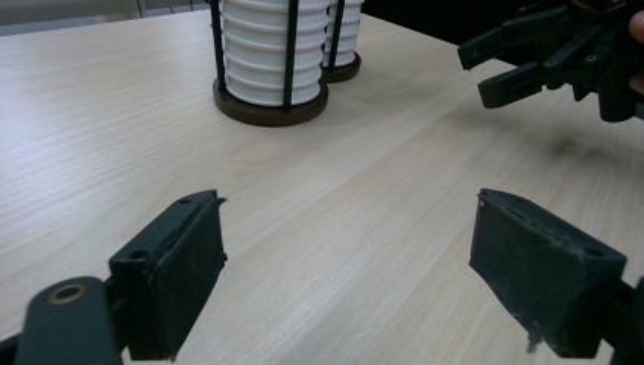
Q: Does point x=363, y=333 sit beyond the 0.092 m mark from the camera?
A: Yep
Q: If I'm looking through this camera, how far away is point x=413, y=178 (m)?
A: 0.249 m
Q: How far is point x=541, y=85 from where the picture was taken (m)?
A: 0.265 m
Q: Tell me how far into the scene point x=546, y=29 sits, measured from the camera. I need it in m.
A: 0.277 m
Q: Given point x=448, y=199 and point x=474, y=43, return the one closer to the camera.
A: Point x=448, y=199
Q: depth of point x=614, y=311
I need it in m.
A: 0.063 m
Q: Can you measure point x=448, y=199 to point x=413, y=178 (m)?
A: 0.030 m
